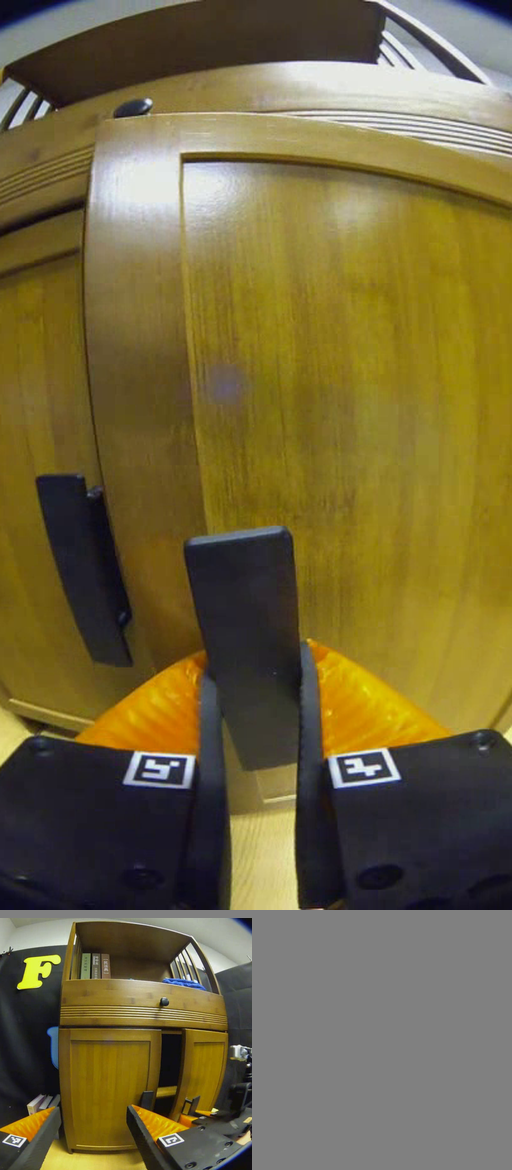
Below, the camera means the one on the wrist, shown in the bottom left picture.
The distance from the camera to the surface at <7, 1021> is 0.600 meters.
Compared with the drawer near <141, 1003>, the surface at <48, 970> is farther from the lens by 0.299 meters.
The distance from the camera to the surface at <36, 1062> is 0.707 meters.
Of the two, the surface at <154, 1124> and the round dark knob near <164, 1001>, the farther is the round dark knob near <164, 1001>.
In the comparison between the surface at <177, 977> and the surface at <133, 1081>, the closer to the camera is the surface at <133, 1081>.
